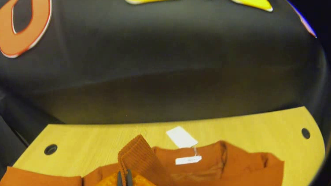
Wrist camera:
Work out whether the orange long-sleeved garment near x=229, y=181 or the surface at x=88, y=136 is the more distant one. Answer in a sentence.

Between the orange long-sleeved garment near x=229, y=181 and the surface at x=88, y=136, the more distant from the lens is the surface at x=88, y=136.

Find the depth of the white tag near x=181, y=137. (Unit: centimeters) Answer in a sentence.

The distance from the camera to the white tag near x=181, y=137 is 37.6 centimeters.

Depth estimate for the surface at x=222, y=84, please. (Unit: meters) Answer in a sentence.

The range from the camera to the surface at x=222, y=84 is 0.383 meters.

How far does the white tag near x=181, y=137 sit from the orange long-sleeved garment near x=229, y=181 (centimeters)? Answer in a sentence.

The white tag near x=181, y=137 lies at a distance from the orange long-sleeved garment near x=229, y=181 of about 19.7 centimeters.

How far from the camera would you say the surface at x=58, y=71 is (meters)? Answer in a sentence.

From where the picture was taken, the surface at x=58, y=71 is about 0.315 meters away.

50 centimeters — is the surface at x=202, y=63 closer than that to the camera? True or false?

true

